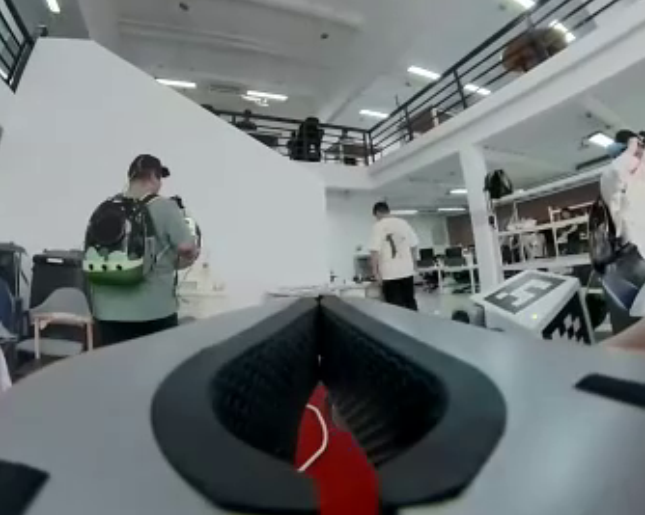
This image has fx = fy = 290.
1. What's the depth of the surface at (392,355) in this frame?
0.08 m.
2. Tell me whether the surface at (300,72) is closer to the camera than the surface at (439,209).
Yes.
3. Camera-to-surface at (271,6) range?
3.58 m.
